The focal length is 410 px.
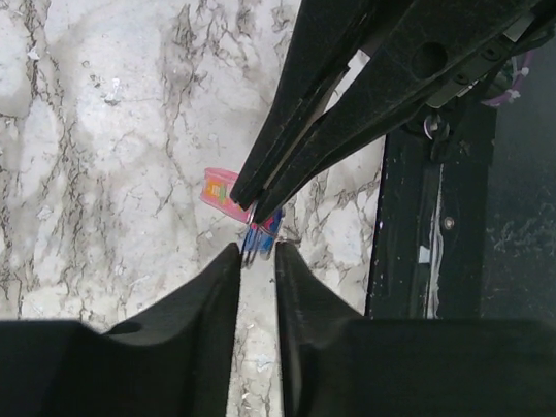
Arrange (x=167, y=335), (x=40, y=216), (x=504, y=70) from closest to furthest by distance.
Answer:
(x=167, y=335) → (x=40, y=216) → (x=504, y=70)

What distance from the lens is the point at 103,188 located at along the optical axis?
1.025 feet

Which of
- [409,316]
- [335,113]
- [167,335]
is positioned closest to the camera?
[167,335]

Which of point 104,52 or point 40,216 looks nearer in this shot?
point 40,216

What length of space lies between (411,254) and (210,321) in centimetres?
34.1

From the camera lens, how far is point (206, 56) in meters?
0.348

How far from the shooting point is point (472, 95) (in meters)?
0.428

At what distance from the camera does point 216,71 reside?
1.145 ft

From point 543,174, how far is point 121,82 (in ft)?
1.467

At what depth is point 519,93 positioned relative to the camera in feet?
1.473

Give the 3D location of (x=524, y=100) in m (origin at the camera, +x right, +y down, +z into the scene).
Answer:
(0.279, -0.122, 0.451)

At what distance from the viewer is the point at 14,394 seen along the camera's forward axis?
30mm

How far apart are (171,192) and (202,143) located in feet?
0.159

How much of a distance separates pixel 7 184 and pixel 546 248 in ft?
1.699

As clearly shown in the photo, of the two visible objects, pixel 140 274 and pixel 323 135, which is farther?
pixel 140 274

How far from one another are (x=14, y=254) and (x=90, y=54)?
6.46 inches

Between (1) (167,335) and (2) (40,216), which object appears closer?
(1) (167,335)

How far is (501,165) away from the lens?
43.2cm

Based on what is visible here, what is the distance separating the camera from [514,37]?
0.113 m

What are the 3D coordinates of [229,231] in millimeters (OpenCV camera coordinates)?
(-41, 19, 340)

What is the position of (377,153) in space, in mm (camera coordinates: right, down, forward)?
(95, -53, 390)

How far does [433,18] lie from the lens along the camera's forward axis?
3.52 inches

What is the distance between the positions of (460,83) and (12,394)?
149 millimetres
